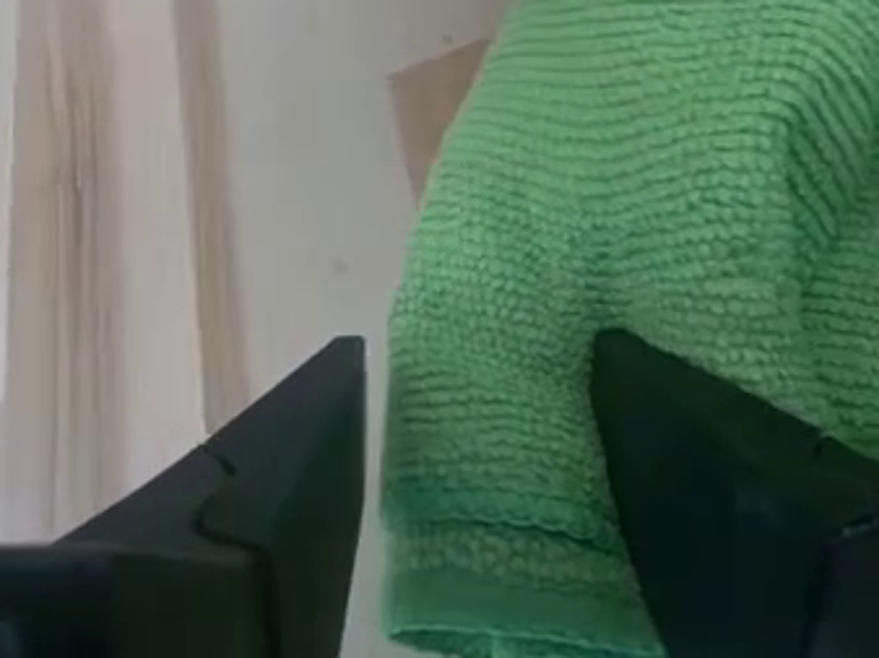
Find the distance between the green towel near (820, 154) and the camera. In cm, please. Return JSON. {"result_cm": 10.9}
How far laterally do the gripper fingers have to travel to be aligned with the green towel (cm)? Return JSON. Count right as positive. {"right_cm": 4.3}
